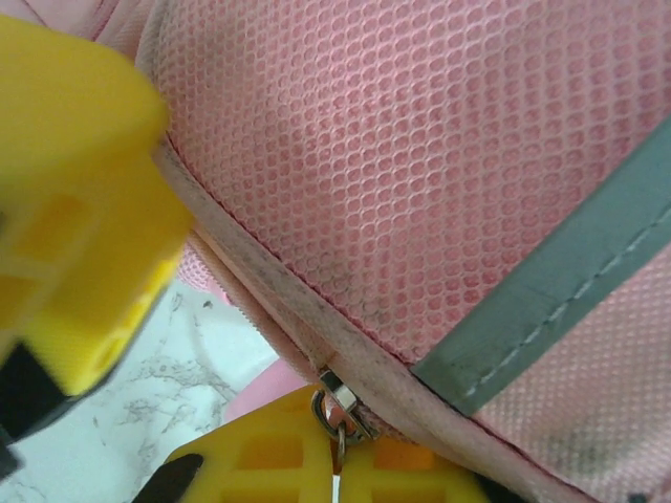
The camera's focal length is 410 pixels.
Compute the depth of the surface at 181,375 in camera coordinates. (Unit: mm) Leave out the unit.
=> 256
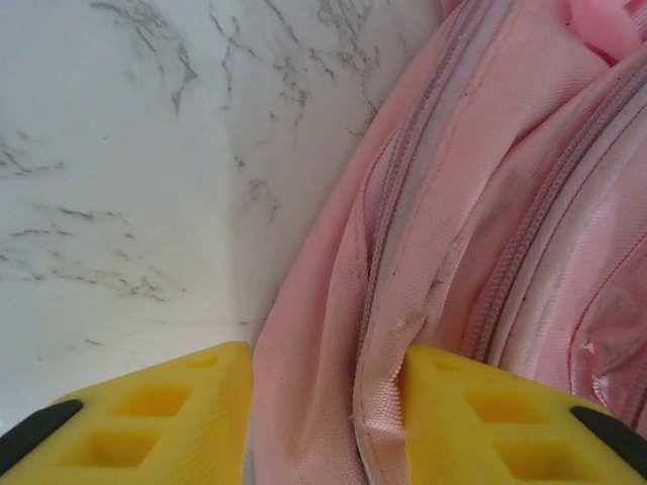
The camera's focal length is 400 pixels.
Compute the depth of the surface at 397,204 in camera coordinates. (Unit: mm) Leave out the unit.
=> 102
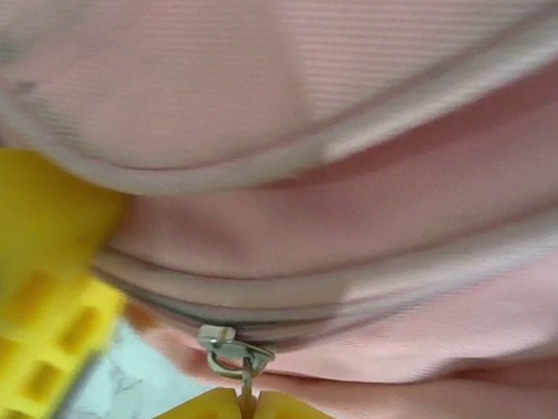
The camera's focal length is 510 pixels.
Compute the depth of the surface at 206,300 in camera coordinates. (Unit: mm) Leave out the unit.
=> 90
